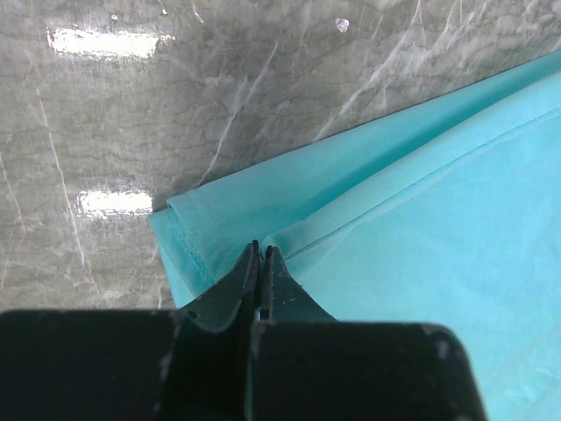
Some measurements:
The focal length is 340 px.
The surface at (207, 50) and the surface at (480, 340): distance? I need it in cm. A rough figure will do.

28 centimetres

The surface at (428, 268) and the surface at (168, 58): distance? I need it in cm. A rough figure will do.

20 centimetres

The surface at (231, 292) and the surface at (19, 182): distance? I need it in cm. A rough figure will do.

13 centimetres

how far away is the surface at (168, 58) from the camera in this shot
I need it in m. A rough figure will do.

0.16 metres

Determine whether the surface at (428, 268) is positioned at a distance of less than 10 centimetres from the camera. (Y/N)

N

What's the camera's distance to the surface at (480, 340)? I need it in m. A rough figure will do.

0.27 metres

